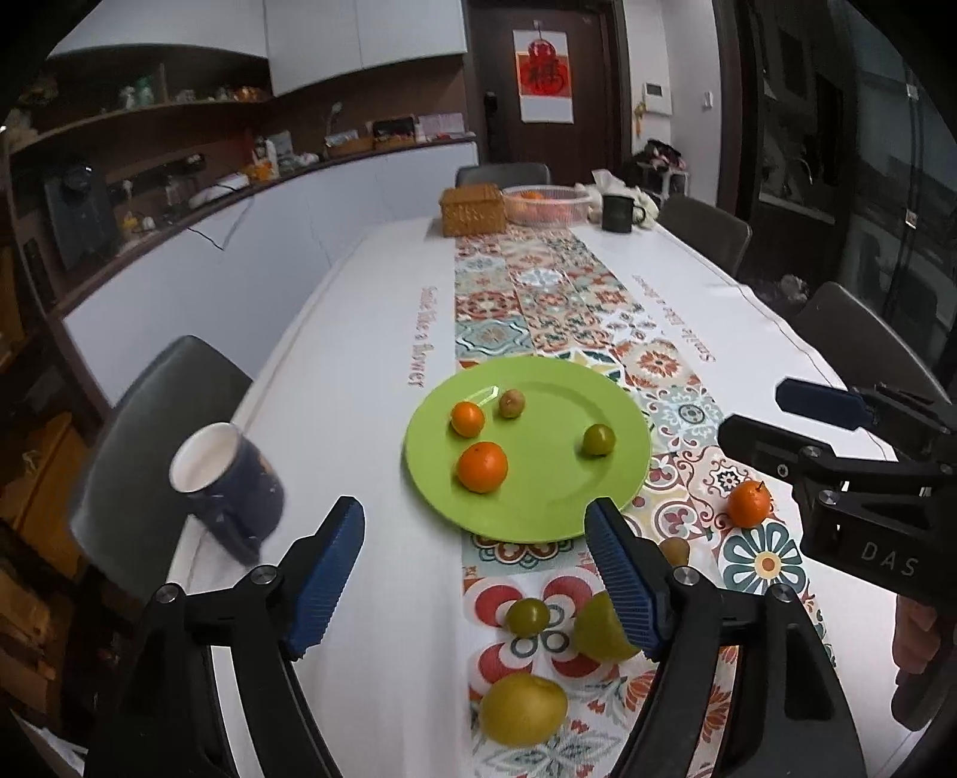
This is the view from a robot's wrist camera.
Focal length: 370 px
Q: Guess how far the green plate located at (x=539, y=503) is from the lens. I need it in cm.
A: In this image, the depth of the green plate located at (x=539, y=503) is roughly 28.2 centimetres.
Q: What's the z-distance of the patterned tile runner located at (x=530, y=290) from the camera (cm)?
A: The camera's distance to the patterned tile runner located at (x=530, y=290) comes out to 57.9 centimetres.
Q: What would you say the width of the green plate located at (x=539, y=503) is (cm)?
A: The real-world width of the green plate located at (x=539, y=503) is close to 21.6 centimetres.
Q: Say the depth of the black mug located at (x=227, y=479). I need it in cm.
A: The estimated depth of the black mug located at (x=227, y=479) from the camera is 23.2 centimetres.
